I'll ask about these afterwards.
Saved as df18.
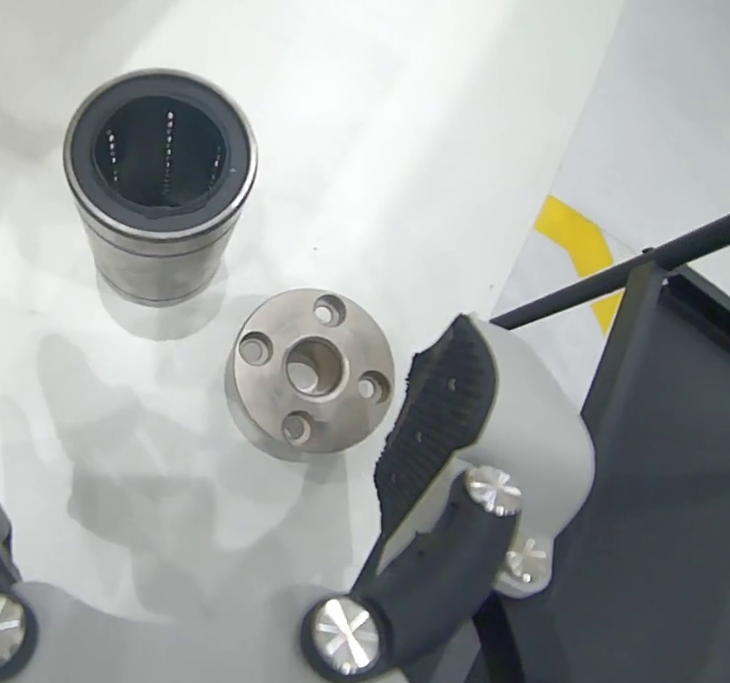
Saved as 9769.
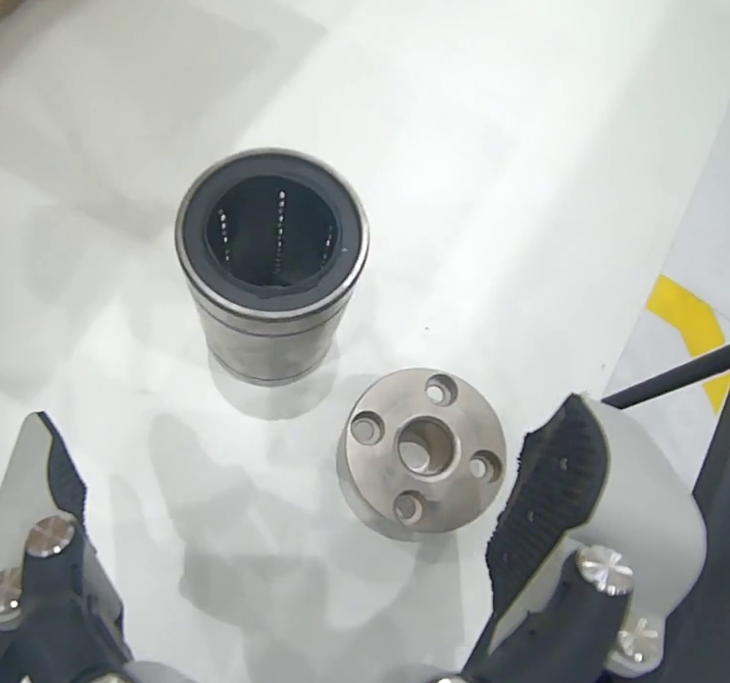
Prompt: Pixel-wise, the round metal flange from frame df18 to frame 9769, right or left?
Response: right

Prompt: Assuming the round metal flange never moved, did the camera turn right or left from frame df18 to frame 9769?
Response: left

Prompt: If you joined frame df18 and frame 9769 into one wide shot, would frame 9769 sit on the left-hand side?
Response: yes

